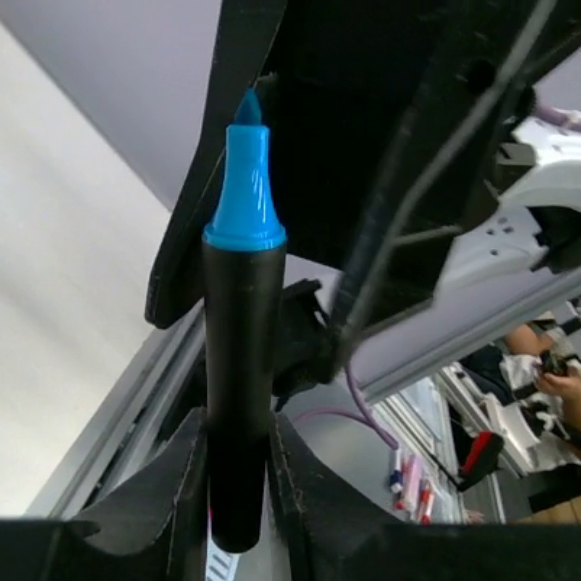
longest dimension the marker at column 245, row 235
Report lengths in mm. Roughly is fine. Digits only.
99
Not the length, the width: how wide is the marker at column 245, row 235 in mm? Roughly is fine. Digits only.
14
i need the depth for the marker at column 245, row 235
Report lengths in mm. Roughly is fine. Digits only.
103
